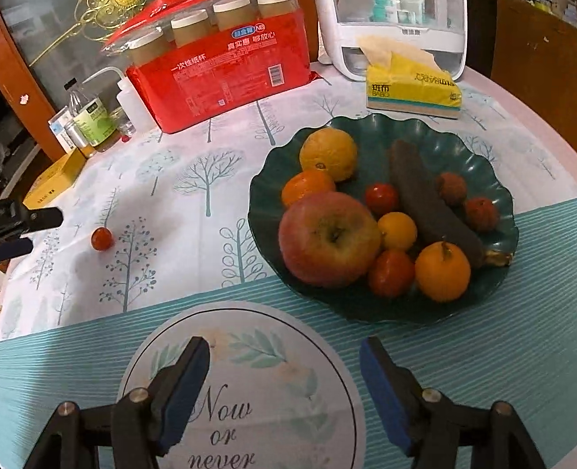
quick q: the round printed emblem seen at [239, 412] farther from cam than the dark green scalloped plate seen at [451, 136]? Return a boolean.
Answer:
false
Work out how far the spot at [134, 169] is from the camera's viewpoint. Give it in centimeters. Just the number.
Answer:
38.8
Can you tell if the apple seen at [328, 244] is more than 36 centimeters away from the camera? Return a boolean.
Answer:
false
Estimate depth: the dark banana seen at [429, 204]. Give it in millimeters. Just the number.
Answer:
189
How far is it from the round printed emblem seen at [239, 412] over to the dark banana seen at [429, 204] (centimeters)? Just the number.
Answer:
20.8
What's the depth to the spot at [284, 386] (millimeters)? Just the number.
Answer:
163
